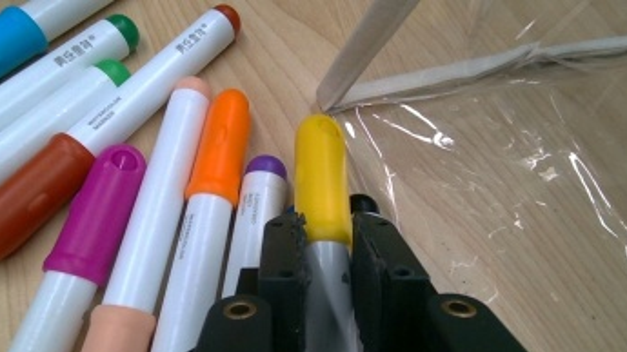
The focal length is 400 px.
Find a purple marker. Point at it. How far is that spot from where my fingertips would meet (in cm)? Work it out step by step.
Where the fingertips would meet: at (325, 241), depth: about 11.2 cm
Purple marker: at (80, 258), depth: about 11.2 cm
Forward = object depth - fingertip depth = 11.2 - 11.2 = 0.0 cm
Right of the fingertips: about -6.9 cm
Down from the fingertips: about 0.5 cm
Straight-line distance = sqrt(forward^2 + right^2 + down^2) = sqrt(0.0^2 + (-6.9)^2 + 0.5^2) = 6.9 cm
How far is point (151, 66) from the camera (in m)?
0.15
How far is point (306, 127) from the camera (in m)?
0.11
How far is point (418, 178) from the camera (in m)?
0.15
